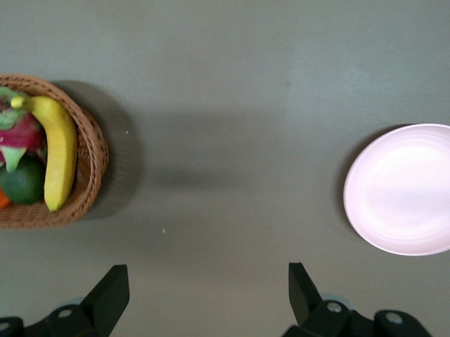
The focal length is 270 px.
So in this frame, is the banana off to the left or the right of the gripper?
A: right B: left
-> B: left
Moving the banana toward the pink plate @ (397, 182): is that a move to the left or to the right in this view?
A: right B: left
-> A: right
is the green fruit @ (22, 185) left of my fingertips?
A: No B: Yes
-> B: Yes
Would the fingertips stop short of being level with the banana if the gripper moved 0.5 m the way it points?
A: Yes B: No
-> B: No
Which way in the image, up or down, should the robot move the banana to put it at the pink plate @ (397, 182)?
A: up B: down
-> B: down
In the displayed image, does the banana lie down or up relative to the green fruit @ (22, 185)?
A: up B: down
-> A: up
